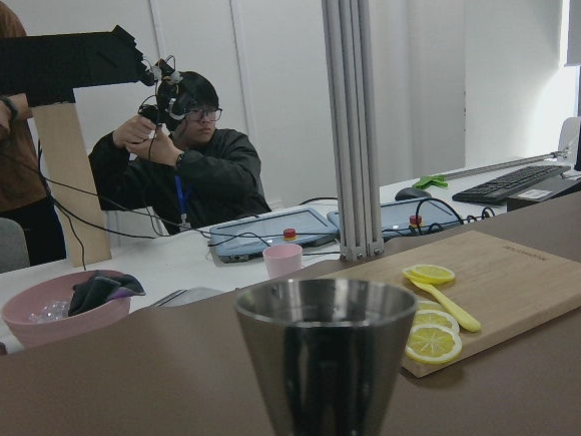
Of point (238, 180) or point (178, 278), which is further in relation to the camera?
point (238, 180)

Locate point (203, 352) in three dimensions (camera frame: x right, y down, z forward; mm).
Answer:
(-101, 156, 542)

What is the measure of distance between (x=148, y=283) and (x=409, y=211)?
2.207ft

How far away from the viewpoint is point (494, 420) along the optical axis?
396mm

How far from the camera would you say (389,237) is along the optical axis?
107.3cm

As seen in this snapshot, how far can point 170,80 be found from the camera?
1201 mm

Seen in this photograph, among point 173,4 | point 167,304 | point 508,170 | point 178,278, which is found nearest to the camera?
point 167,304

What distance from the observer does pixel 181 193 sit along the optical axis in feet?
5.081

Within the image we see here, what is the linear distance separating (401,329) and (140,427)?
0.400m

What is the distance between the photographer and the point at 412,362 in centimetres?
45.9

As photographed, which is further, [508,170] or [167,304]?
[508,170]

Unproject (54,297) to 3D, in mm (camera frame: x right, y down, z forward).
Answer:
(-413, 139, 811)

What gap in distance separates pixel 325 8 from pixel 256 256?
596mm

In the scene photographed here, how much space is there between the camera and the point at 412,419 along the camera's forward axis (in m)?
0.406

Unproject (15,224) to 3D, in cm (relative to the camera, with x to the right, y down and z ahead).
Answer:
(-72.9, 1.6, 122.8)

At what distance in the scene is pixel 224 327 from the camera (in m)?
0.593

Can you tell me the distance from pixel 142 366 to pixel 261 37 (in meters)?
2.466

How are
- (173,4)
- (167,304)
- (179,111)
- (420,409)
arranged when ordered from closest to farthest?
1. (420,409)
2. (167,304)
3. (179,111)
4. (173,4)

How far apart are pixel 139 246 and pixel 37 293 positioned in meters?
0.474

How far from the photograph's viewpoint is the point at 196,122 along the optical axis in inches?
60.45

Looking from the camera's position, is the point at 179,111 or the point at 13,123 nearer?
the point at 179,111

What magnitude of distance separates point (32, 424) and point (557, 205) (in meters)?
0.936

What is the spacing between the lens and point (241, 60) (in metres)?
2.650
